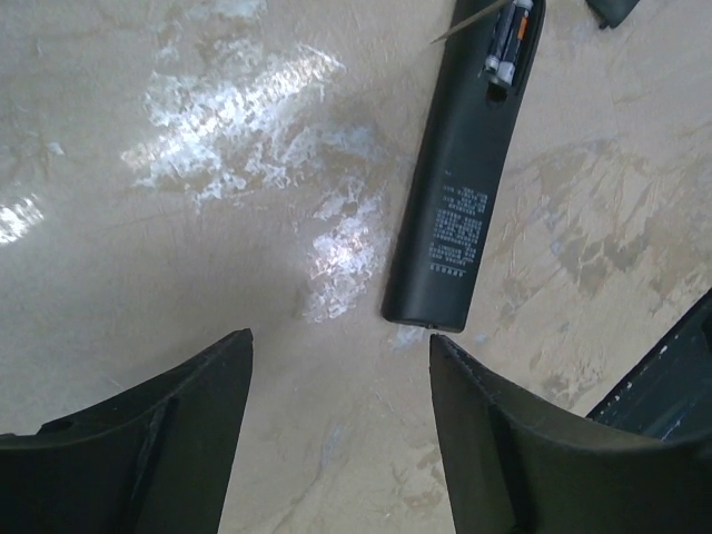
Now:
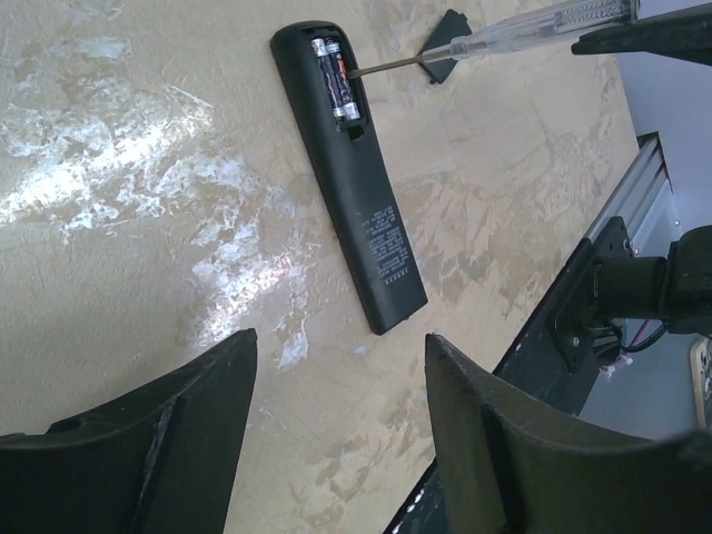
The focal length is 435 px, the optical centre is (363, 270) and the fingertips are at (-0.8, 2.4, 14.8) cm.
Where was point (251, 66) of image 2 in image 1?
[391, 17]
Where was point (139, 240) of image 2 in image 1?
[264, 212]
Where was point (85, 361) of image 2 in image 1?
[210, 326]
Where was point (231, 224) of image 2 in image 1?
[356, 197]
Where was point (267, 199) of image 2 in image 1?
[395, 170]
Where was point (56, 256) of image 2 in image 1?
[188, 225]
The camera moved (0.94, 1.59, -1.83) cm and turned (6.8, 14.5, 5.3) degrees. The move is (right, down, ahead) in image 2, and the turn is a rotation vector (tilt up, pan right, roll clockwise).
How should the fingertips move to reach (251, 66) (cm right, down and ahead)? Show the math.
Match in image 1: (391, 17)
Lens distortion: small
Corrected for the turn = (391, 17) rotated by (-6.8, -14.5, -5.3) degrees = (261, 81)
Parallax in y = 81 − 66 = 15 px
Pixels from centre = 81 − 270 = -189 px
Depth = (focal length × move down − pixels from centre × move ahead) ÷ parallax = (435 × 1.59 − (-189) × (-1.83)) ÷ 15 = (691.65 − 345.87) ÷ 15 = 345.78 ÷ 15 = 23.1 cm
Right of the camera ≈ -6.0 cm
Down from the camera ≈ -11.0 cm
From the fingertips = (right, down, depth) − fingertips = (-6.0, -11.0, 23.1) − (-0.8, 2.4, 14.8) = (-5.2, -13.4, 8.3) cm
Between the fingers? no
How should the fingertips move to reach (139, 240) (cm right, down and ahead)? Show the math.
Match in image 1: (264, 212)
Lens distortion: small
Corrected for the turn = (264, 212) rotated by (-6.8, -14.5, -5.3) degrees = (137, 277)
Parallax in y = 277 − 240 = 37 px
Pixels from centre = 277 − 270 = 7 px
Depth = (focal length × move down − pixels from centre × move ahead) ÷ parallax = (435 × 1.59 − 7 × (-1.83)) ÷ 37 = (691.65 − (-12.81)) ÷ 37 = 704.46 ÷ 37 = 19.0 cm
Right of the camera = (x − centre x) × depth ÷ focal length = (139 − 363) × 19.0 ÷ 435 = -9.8 cm
Down from the camera = (y − centre y) × depth ÷ focal length = (240 − 270) × 19.0 ÷ 435 = -1.3 cm
From the fingertips = (right, down, depth) − fingertips = (-9.8, -1.3, 19.0) − (-0.8, 2.4, 14.8) = (-9.0, -3.7, 4.2) cm
Between the fingers? no
